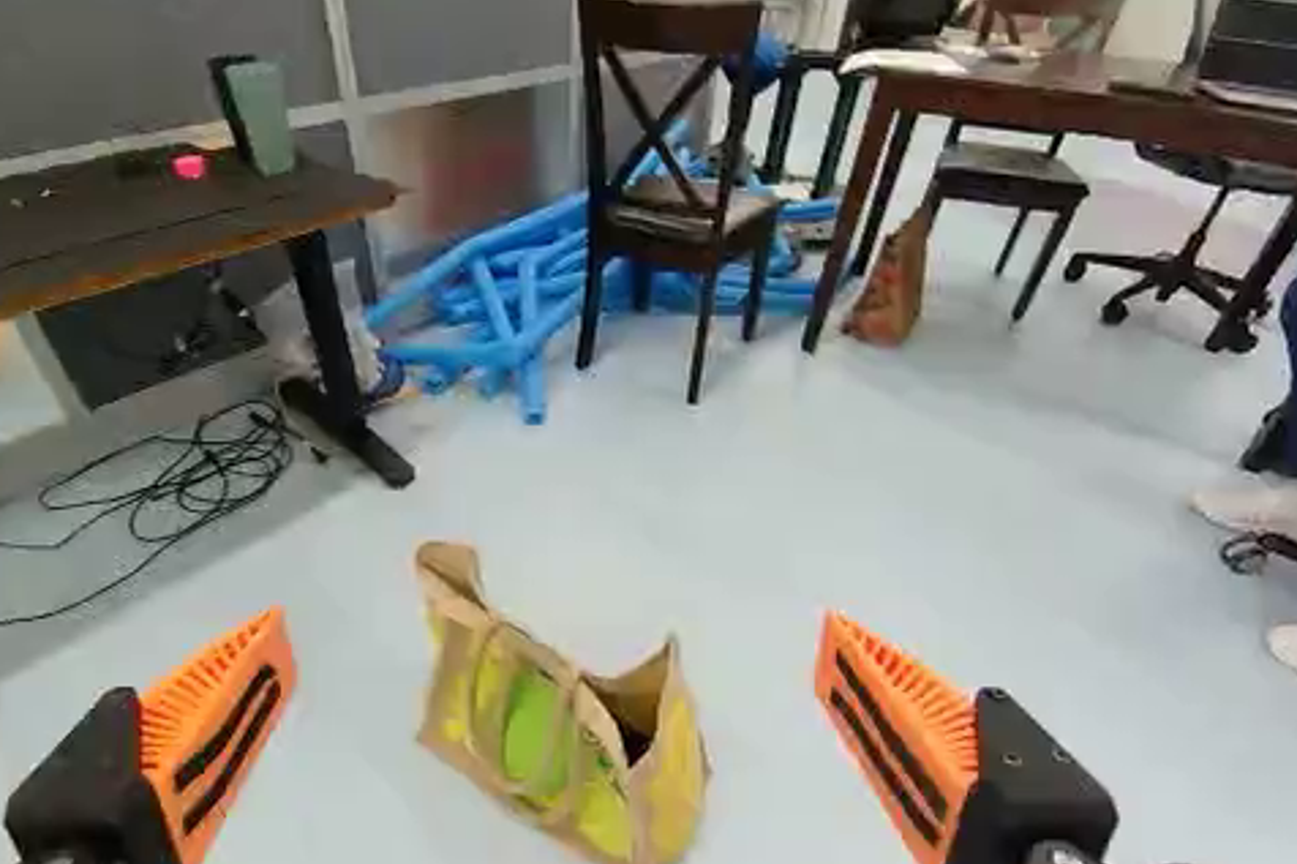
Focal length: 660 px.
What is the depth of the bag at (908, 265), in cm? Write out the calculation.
Real size ≈ 42.6 cm
Opposite edges: (871, 342), (933, 217)
Apparent size = sqrt((933 - 871)^2 + (342 - 217)^2) = 140 px
Distance from the camera = focal length * real size / apparent size = 660 * 42.6 / 140 = 200.8 cm
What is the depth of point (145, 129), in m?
1.381
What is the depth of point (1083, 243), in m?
2.790
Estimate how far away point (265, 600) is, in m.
1.281
